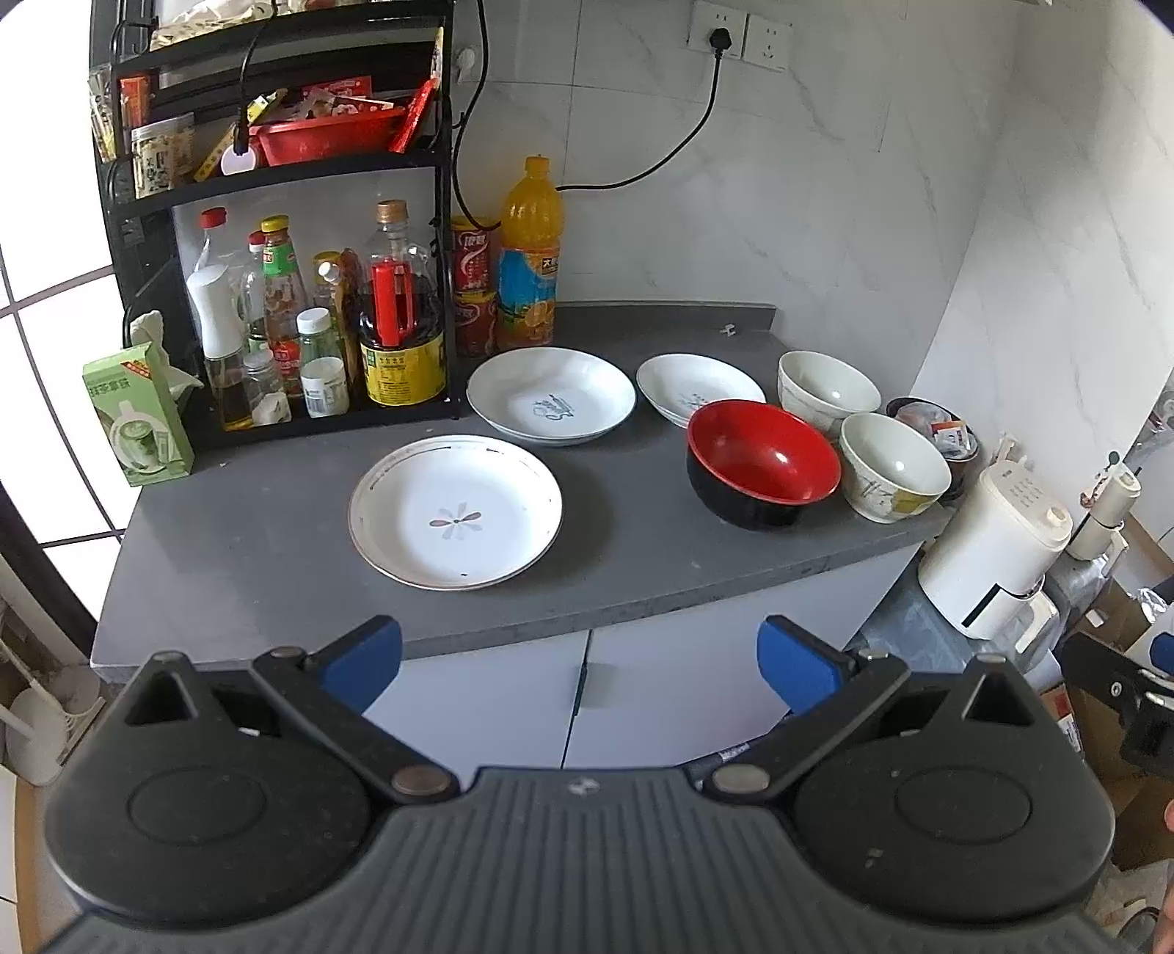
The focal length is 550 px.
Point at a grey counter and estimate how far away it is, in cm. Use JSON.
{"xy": [257, 558], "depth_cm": 45.4}
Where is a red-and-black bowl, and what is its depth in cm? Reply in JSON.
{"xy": [764, 463], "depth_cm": 59.3}
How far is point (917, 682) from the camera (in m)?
0.080
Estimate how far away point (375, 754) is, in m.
0.062
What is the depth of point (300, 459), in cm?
56.3
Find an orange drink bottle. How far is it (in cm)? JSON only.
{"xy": [530, 257], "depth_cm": 65.6}
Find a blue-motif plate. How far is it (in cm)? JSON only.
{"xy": [551, 395], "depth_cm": 69.1}
